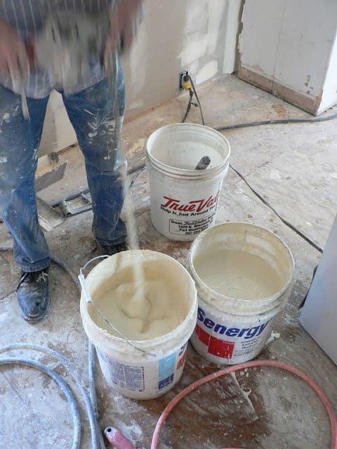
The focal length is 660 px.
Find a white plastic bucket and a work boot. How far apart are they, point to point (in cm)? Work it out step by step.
White plastic bucket: at (152, 352), depth: about 172.3 cm
Work boot: at (34, 295), depth: about 208.3 cm
Gap across the image: about 39.7 cm
Depth gap = 208.3 - 172.3 = 36.0 cm
Distance = sqrt(gap across the image^2 + depth gap^2) = sqrt(39.7^2 + 36.0^2) = 53.6 cm
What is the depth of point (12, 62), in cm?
156.2
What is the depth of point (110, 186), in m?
2.061
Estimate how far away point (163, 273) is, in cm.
194.0
